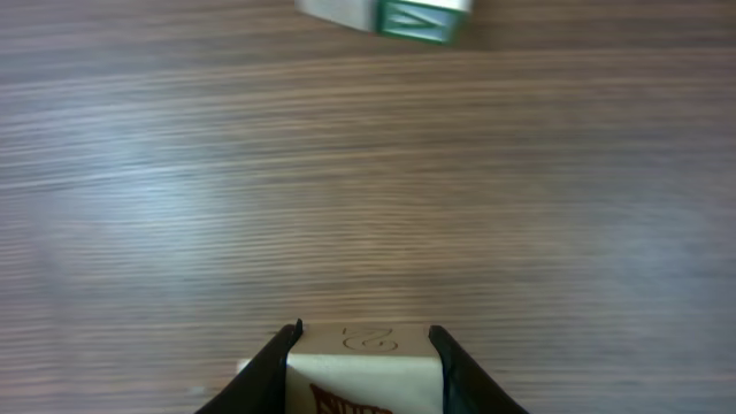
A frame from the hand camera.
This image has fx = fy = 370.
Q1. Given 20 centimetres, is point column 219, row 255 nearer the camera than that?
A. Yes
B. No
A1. A.

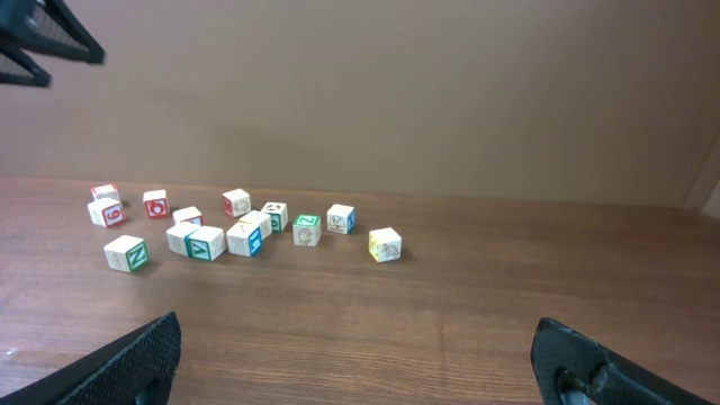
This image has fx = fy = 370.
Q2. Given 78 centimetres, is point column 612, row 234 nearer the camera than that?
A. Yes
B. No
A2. A.

